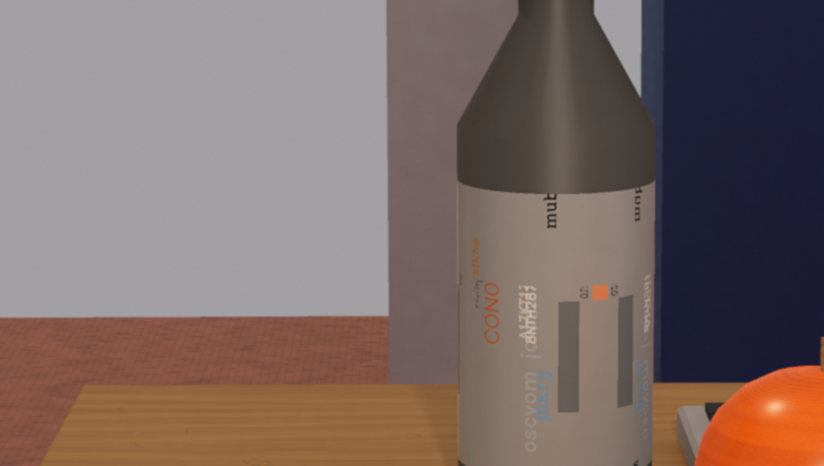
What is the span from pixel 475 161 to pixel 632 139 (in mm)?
53

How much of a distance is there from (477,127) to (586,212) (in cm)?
4.7

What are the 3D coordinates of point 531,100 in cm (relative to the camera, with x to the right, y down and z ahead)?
(4.0, -4.4, 93.1)

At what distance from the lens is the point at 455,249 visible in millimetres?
4336

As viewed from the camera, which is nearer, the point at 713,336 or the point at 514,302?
the point at 514,302

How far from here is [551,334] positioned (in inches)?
36.89

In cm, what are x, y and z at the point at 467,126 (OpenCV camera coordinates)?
(1.9, -3.6, 94.5)

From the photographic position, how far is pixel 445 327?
14.297ft

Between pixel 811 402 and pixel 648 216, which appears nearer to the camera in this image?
pixel 811 402

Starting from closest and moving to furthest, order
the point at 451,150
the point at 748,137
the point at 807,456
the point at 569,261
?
1. the point at 807,456
2. the point at 569,261
3. the point at 748,137
4. the point at 451,150

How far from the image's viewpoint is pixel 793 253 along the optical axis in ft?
13.217

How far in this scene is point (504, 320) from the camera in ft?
3.089

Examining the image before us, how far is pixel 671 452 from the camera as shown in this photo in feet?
3.417

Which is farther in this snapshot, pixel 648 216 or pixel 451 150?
pixel 451 150

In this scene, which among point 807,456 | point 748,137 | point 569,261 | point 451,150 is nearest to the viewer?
point 807,456

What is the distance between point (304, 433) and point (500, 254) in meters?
0.168

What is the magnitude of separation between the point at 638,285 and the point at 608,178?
0.041 meters

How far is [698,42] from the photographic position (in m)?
3.976

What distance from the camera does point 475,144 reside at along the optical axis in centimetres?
94.1

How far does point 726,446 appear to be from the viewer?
32.97 inches

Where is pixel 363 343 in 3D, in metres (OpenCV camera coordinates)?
(-0.090, 0.207, 5.227)

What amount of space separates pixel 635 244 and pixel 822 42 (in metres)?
3.086

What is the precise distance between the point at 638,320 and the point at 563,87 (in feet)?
0.279
